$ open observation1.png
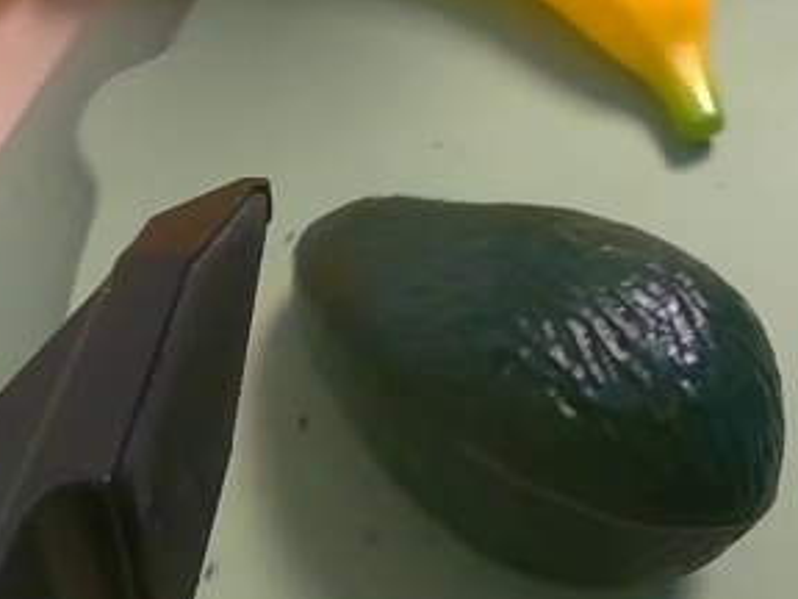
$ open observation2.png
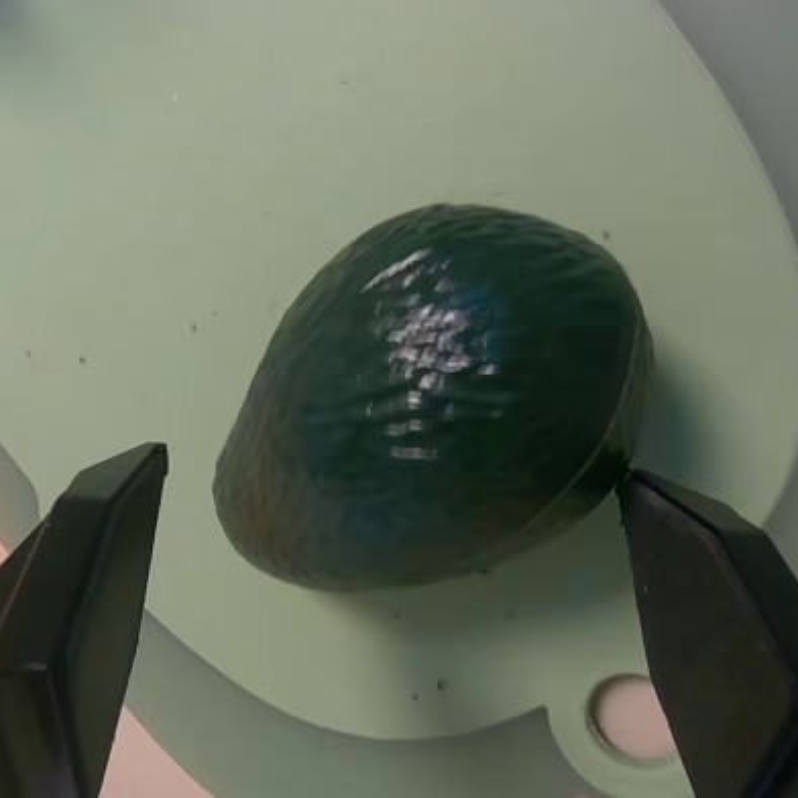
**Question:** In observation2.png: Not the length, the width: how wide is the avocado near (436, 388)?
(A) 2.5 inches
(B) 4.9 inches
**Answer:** A

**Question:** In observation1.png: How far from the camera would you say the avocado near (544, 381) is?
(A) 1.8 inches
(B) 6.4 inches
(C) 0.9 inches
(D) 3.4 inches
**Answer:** B

